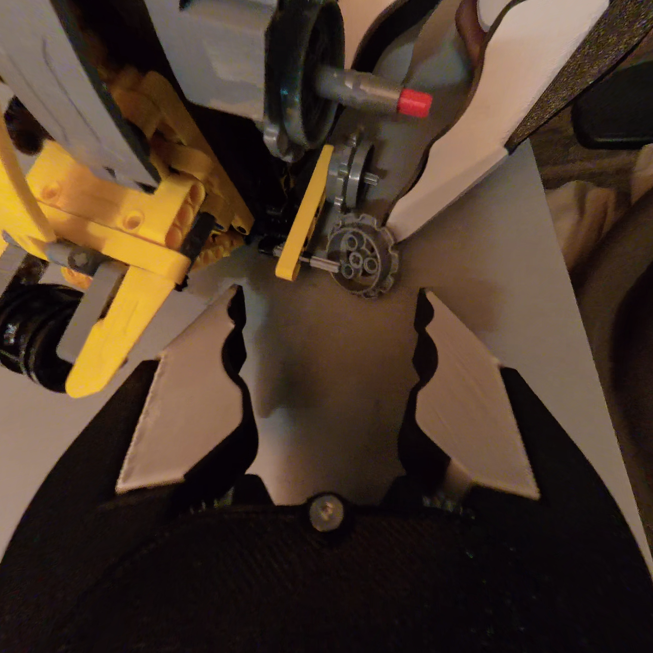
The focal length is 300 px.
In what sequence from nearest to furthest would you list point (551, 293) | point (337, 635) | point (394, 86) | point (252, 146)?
1. point (337, 635)
2. point (394, 86)
3. point (252, 146)
4. point (551, 293)

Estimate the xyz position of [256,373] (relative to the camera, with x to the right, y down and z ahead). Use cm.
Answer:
(-3.5, 2.3, 15.1)

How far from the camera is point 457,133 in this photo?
10.9 cm

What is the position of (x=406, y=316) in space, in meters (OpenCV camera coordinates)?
(0.040, -0.005, 0.149)

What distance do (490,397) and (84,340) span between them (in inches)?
4.35

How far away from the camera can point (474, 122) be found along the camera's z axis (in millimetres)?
106

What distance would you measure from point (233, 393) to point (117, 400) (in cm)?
2.8

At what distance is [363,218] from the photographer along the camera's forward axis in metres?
0.135

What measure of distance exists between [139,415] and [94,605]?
3.8cm

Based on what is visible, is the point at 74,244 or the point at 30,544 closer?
the point at 30,544

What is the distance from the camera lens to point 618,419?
18.7 centimetres

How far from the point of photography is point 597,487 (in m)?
0.059

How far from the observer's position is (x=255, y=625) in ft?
0.135

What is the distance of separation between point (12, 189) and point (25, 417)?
14.8 centimetres

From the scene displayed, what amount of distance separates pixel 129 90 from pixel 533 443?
4.88 inches

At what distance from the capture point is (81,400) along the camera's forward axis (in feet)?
0.513

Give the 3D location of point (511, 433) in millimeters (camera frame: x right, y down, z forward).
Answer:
(43, 25, 70)

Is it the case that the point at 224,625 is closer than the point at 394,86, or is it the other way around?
the point at 224,625

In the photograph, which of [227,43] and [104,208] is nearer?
[227,43]

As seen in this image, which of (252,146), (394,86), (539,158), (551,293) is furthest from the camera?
(539,158)

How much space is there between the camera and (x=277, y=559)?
4.7cm

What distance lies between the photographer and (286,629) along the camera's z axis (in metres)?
0.041

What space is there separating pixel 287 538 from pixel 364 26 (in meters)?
0.163
